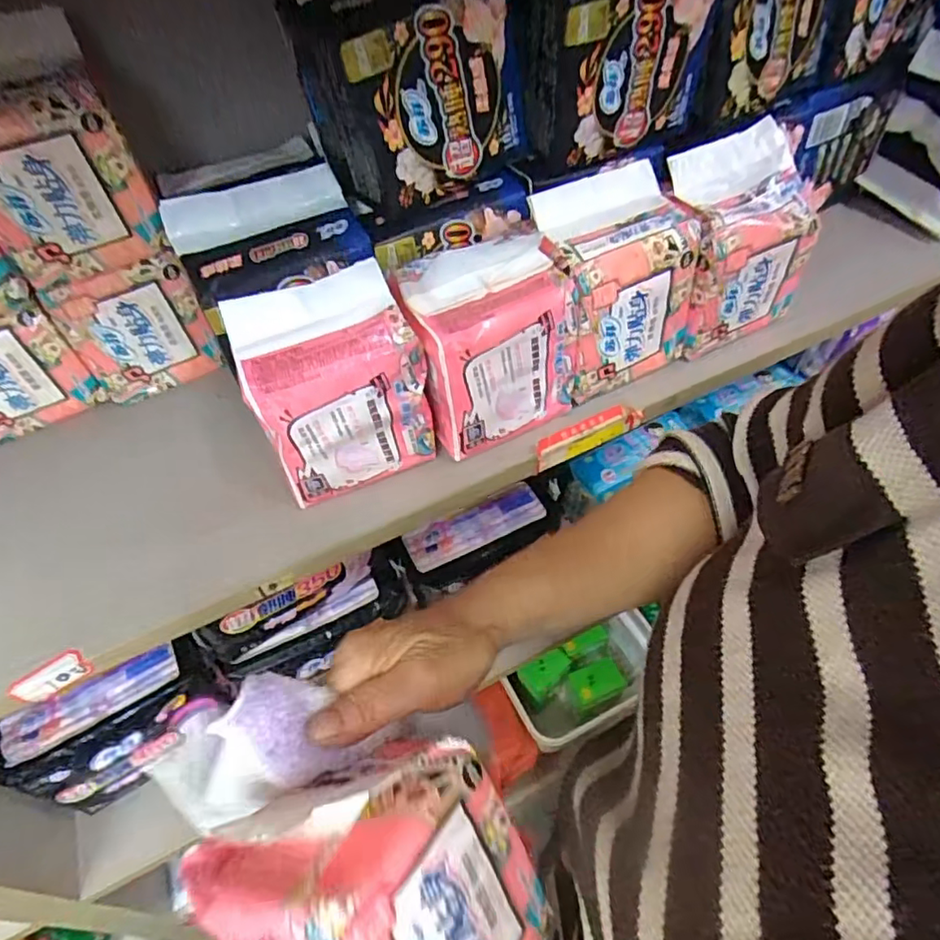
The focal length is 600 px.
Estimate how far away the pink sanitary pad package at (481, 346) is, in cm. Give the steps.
Edges: (462, 247), (520, 434)
True size ≈ 12.5 cm
Apparent size = √((520 − 462)² + (434 − 247)²) = 196 px
Distance from the camera = focal length × true size ÷ apparent size = 600 × 12.5 ÷ 196 = 38.3 cm
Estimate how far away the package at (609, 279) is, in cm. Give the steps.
Edges: (605, 169), (650, 372)
True size ≈ 14.2 cm
Apparent size = √((650 − 605)² + (372 − 169)²) = 208 px
Distance from the camera = focal length × true size ÷ apparent size = 600 × 14.2 ÷ 208 = 41.0 cm
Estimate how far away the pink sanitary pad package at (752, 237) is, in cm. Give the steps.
Edges: (770, 116), (688, 359)
True size ≈ 18.0 cm
Apparent size = √((770 − 688)² + (359 − 116)²) = 256 px
Distance from the camera = focal length × true size ÷ apparent size = 600 × 18.0 ÷ 256 = 42.2 cm
